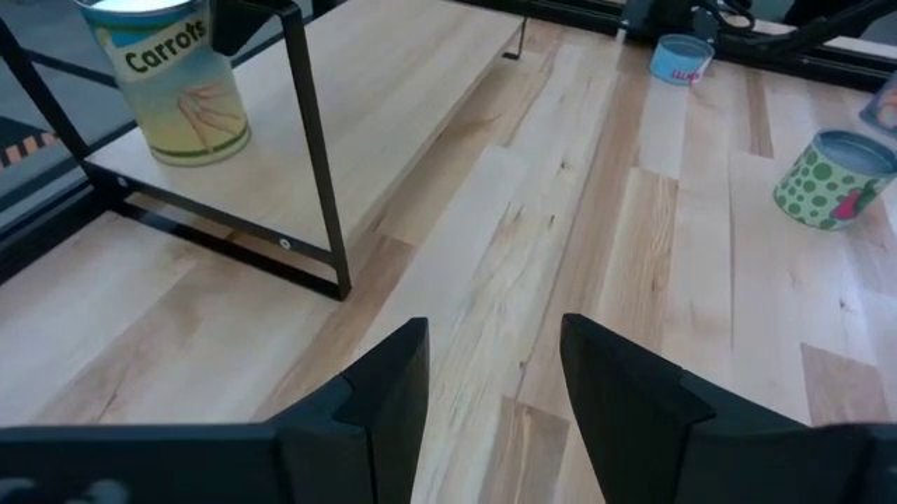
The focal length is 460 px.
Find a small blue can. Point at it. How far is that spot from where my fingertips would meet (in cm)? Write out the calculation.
Where the fingertips would meet: at (495, 336), depth ≈ 11.0 cm
Small blue can: at (683, 53), depth ≈ 54.1 cm
Ahead = object depth − fingertip depth = 54.1 − 11.0 = 43.1 cm
Right of the fingertips ≈ 26.6 cm
Down from the fingertips ≈ -26.3 cm
Straight-line distance = √(ahead² + right² + down²) = √(43.1² + 26.6² + (-26.3)²) = 57.1 cm
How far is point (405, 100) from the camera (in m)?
0.386
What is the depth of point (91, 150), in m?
0.317
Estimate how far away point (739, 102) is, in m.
0.521
